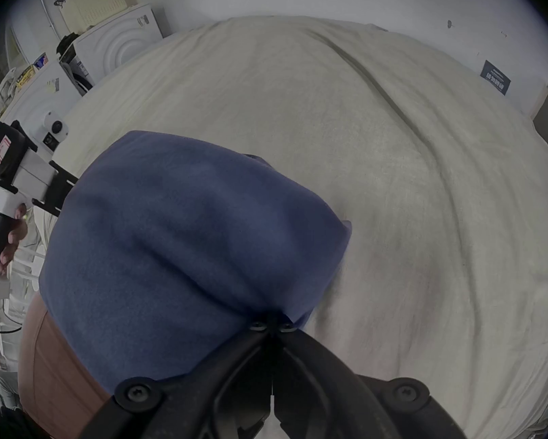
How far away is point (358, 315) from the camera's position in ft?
0.334

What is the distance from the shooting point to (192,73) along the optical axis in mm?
235

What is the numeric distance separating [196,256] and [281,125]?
12.7 cm

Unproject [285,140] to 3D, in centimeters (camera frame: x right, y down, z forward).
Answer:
(0.9, -6.5, 14.9)

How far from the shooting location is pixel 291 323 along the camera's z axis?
9.4cm

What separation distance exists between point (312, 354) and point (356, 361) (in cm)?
5.8

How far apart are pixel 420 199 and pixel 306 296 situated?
109 mm

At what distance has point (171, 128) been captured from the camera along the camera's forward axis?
0.175 metres

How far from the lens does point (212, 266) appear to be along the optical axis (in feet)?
0.362

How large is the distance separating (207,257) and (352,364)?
114mm

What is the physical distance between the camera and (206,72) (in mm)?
226

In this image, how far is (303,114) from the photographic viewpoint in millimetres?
161

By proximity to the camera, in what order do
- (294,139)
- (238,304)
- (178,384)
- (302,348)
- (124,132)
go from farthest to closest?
(124,132), (294,139), (238,304), (302,348), (178,384)

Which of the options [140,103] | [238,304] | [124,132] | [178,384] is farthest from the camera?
[140,103]

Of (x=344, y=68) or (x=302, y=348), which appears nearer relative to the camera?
(x=302, y=348)

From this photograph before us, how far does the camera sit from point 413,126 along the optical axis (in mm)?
147

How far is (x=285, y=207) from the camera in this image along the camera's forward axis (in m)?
0.118

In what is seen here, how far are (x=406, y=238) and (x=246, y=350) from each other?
11.7cm

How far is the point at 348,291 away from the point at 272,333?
5.4 cm

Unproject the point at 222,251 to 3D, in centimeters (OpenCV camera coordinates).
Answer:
(-3.1, 1.9, 11.1)

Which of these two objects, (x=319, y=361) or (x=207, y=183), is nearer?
(x=319, y=361)

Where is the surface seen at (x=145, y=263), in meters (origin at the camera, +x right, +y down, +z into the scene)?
(-0.092, 0.030, 0.115)

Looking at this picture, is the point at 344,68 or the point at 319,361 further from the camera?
the point at 344,68
